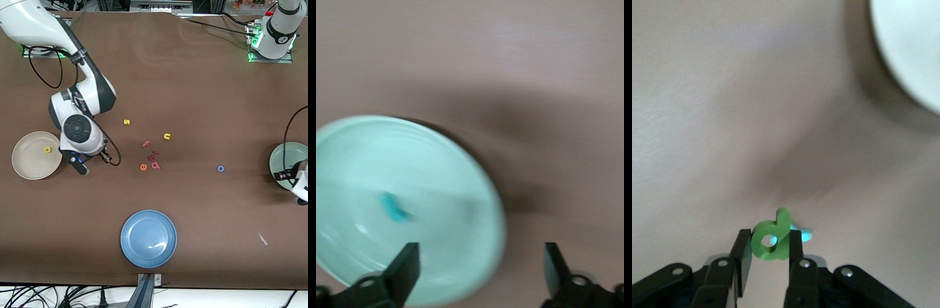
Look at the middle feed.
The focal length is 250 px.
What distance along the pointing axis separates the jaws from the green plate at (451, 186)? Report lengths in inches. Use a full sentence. The approach depth from the fingertips to the green plate at (451, 186) is about 2.7 inches.
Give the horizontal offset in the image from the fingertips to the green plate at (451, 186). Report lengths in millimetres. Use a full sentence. With respect to the gripper tips, the lateral displacement of the green plate at (451, 186) is 33 millimetres to the left.
